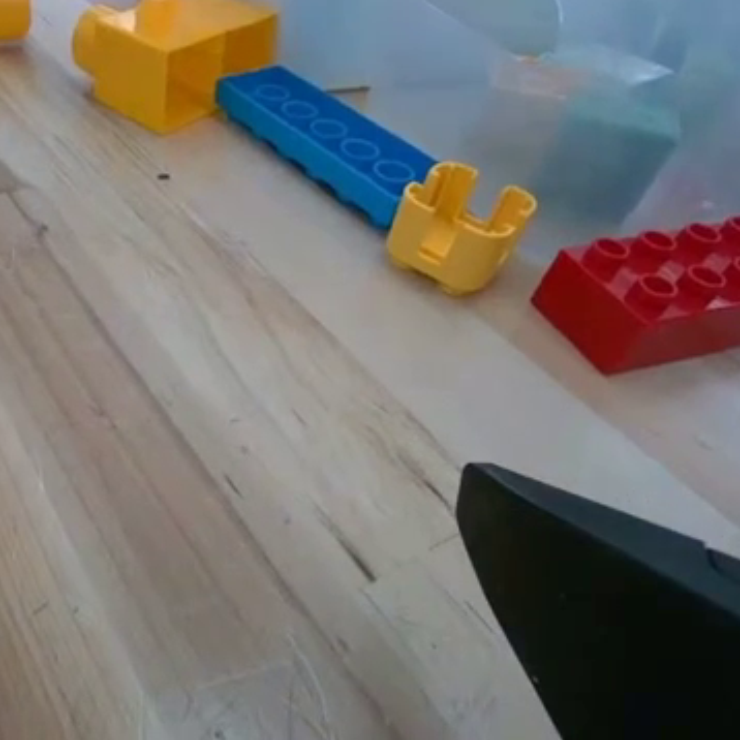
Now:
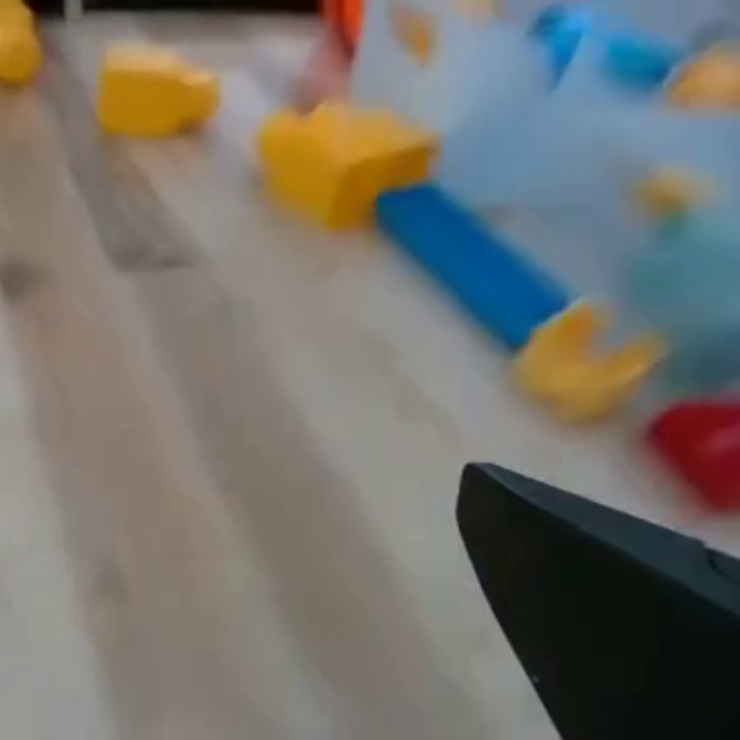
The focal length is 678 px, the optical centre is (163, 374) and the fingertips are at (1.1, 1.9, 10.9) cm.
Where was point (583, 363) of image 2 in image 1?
[455, 229]
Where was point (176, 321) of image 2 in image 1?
out of view
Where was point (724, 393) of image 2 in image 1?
[613, 234]
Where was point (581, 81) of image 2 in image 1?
out of view
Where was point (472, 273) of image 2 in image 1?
[326, 153]
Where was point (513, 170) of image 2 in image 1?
[361, 37]
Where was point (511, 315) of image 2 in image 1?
[374, 193]
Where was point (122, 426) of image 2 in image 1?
out of view
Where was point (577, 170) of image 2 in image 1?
[428, 27]
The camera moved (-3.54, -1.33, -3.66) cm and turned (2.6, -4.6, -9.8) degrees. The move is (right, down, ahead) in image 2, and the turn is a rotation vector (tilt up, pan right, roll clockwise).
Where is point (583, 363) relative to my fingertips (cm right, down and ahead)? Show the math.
In image 1: (455, 229)
Lens distortion: small
Without the rotation = (455, 229) rotated by (-2.6, 4.6, 9.8) degrees = (538, 314)
Parallax in y = 314 − 363 = -49 px
Pixels from centre = 314 − 374 = -60 px
Depth = (focal length × move down − pixels from centre × move ahead) / parallax = (678 × (-1.33) − (-60) × (-3.66)) / (-49) = (-901.74 − 219.6) / (-49) = -1121.34 / (-49) = 22.9 cm
Right of the camera ≈ 14.4 cm
Down from the camera ≈ -0.4 cm
From the fingertips = (right, down, depth) − fingertips = (14.4, -0.4, 22.9) − (1.1, 1.9, 10.9) = (13.3, -2.3, 12.0) cm
Would the fingertips close on that exact spot? no
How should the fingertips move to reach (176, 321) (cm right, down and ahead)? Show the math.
In image 1: out of view, so can't triangulate
Depth ≈ 23.9 cm
Right of the camera = (x − centre x) × depth / focal length = (176 − 163) × 23.9 / 678 = 0.5 cm
Down from the camera = (y − centre y) × depth / focal length = (321 − 374) × 23.9 / 678 = -1.9 cm
From the fingertips = (right, down, depth) − fingertips = (0.5, -1.9, 23.9) − (1.1, 1.9, 10.9) = (-0.6, -3.8, 13.0) cm
Would the fingertips close on that exact spot? no
